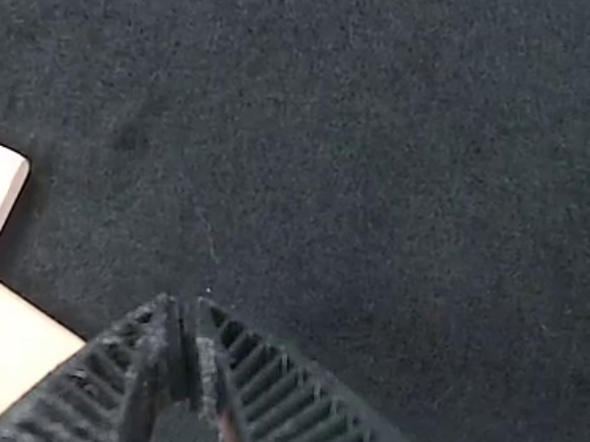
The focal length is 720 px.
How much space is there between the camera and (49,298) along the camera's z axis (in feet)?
0.531

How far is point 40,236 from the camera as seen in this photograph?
0.164 m

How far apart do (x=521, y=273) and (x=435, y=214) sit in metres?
0.026

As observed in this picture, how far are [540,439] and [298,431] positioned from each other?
0.101 m

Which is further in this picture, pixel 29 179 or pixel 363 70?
pixel 363 70

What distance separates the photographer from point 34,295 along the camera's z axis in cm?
16.1

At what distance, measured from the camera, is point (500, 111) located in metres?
0.194

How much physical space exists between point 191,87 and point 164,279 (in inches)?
1.91

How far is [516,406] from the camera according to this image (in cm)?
18.0

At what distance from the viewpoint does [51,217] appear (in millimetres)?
165

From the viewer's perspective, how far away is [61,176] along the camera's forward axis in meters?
0.168

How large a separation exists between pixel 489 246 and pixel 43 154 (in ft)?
0.369

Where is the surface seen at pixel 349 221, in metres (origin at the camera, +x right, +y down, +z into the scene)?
(0.014, 0.000, 0.180)

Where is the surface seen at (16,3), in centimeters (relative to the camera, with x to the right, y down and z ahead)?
(-6.8, -5.3, 17.3)

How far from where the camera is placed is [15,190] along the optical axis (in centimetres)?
16.4

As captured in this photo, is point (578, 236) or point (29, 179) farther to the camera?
point (578, 236)

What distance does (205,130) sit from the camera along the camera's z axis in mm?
177

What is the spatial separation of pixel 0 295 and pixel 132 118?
0.052 meters

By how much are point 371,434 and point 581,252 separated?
0.114m

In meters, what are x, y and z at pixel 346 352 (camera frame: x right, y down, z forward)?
(0.012, 0.032, 0.174)
